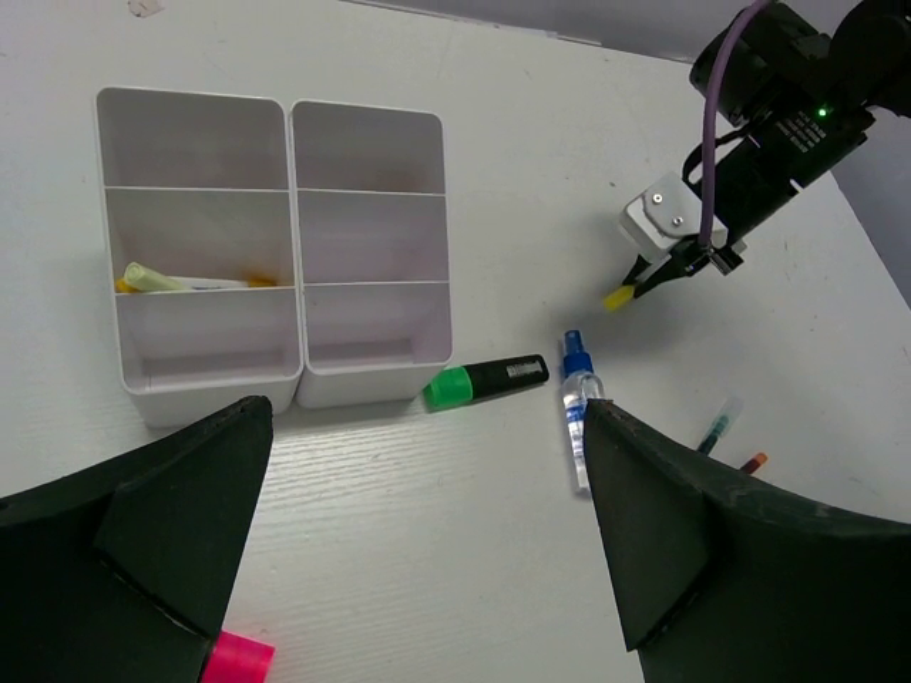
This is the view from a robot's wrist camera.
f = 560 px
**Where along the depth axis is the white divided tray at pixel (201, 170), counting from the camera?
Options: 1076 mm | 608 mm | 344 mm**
344 mm

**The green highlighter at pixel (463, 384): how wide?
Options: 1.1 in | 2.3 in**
1.1 in

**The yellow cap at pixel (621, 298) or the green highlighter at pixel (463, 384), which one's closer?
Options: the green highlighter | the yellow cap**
the green highlighter

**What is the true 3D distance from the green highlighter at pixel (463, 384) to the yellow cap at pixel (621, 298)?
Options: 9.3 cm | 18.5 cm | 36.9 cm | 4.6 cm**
18.5 cm

